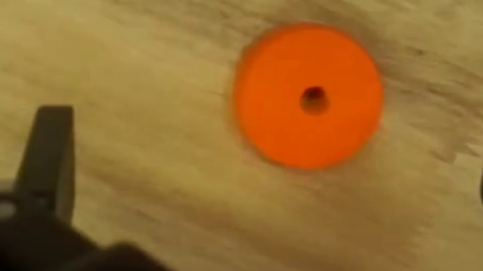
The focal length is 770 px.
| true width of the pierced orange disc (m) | 0.038 |
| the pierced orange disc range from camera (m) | 0.192 |
